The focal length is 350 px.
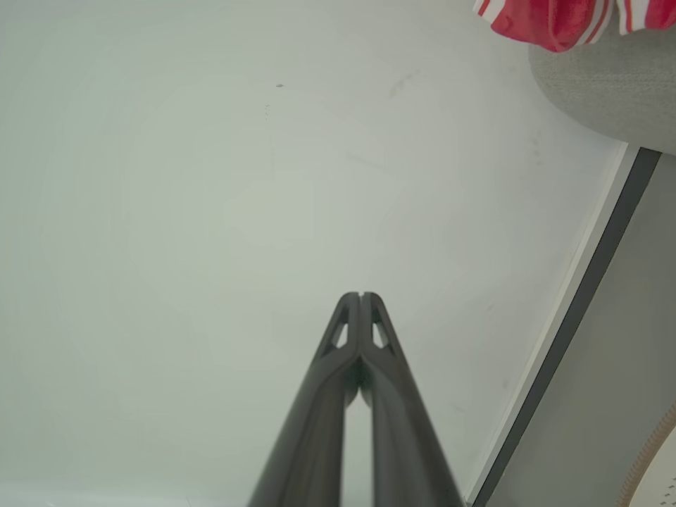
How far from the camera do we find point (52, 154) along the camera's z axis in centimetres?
53.7

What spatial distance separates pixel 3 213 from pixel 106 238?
0.519ft

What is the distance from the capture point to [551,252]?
59.8 centimetres

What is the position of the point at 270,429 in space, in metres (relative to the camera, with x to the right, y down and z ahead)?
(-0.162, 0.415, 0.794)

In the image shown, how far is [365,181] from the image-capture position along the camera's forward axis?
0.55 m

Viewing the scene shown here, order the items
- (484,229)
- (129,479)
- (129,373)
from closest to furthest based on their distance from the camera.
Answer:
(484,229), (129,373), (129,479)

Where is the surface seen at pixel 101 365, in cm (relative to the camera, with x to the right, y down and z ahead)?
(-48.0, 22.8, 70.8)

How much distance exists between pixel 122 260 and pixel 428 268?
530 mm

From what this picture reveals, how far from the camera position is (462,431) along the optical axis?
0.80 m

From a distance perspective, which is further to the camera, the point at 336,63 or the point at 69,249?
the point at 69,249

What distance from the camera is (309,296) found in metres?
0.64

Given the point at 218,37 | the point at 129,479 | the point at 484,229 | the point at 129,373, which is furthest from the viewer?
the point at 129,479

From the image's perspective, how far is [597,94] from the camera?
26.4 centimetres

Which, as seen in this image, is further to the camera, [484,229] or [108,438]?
[108,438]

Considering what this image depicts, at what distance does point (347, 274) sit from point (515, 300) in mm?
332

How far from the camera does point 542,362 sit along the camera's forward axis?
27.31 inches

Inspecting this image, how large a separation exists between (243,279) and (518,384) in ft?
2.10

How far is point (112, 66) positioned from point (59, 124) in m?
0.12

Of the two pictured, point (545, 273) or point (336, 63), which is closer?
point (336, 63)

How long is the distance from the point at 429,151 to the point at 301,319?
37.5 centimetres

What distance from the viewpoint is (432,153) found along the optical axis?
53.1 centimetres

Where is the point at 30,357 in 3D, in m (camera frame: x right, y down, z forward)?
(-0.611, 0.206, 0.694)

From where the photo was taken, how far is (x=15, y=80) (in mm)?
494
